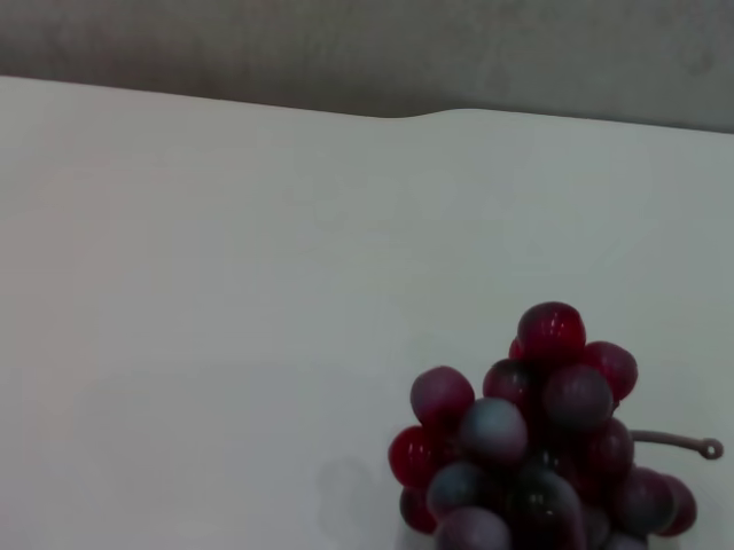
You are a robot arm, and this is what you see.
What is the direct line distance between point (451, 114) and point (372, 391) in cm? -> around 23.1 centimetres
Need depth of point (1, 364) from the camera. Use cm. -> around 28.8 centimetres
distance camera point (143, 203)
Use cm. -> around 37.4 centimetres
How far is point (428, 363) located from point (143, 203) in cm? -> around 18.5 centimetres
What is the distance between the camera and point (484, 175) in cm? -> around 39.6 centimetres
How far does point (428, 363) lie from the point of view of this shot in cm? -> around 29.0 centimetres
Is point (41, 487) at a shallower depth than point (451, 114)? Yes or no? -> yes
